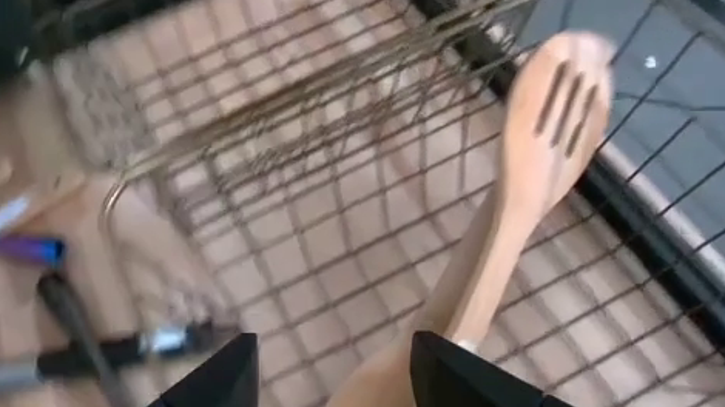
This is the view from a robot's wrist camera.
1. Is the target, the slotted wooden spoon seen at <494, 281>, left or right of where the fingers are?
Right
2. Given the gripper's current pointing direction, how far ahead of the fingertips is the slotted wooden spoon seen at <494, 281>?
About 13.4 cm
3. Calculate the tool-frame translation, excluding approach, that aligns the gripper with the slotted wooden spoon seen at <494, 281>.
9.0 cm right, 4.0 cm down
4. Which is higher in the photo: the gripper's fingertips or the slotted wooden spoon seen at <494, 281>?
The slotted wooden spoon seen at <494, 281>
